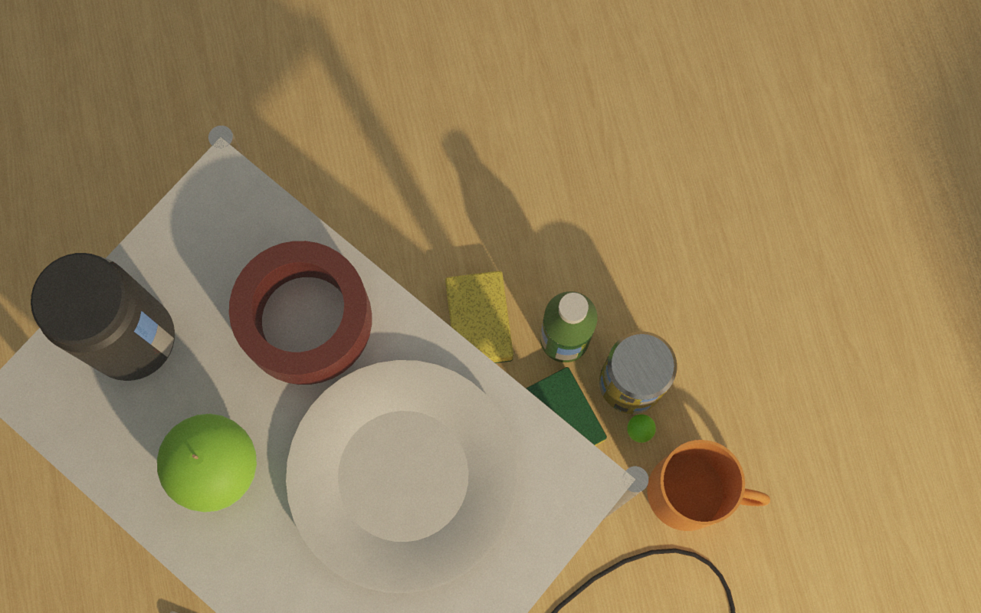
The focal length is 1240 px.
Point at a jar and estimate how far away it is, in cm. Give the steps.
Location: (102, 316)
Edge pixels: (78, 358), (128, 274)
Size in pixels = √((128 − 78)² + (358 − 274)²) = 98 px
Actual size ≈ 7.2 cm
Distance from the camera = focal length × actual size / size in pixels = 1240 × 7.2 / 98 = 91.1 cm
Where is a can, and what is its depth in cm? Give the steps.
Location: (638, 372)
Edge pixels: (607, 357), (668, 388)
Size in pixels = √((668 − 607)² + (388 − 357)²) = 68 px
Actual size ≈ 7.2 cm
Distance from the camera = focal length × actual size / size in pixels = 1240 × 7.2 / 68 = 131.3 cm
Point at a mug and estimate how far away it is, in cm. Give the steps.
Location: (699, 486)
Edge pixels: (649, 501), (741, 468)
Size in pixels = √((741 − 649)² + (501 − 468)²) = 98 px
Actual size ≈ 10.6 cm
Distance from the camera = focal length × actual size / size in pixels = 1240 × 10.6 / 98 = 134.1 cm
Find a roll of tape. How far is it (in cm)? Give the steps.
Location: (280, 272)
Edge pixels: (255, 257), (348, 368)
Size in pixels = √((348 − 255)² + (368 − 257)²) = 145 px
Actual size ≈ 12.0 cm
Distance from the camera = focal length × actual size / size in pixels = 1240 × 12.0 / 145 = 102.6 cm
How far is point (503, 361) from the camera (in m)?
1.419
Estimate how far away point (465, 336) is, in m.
1.401
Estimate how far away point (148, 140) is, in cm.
148.7
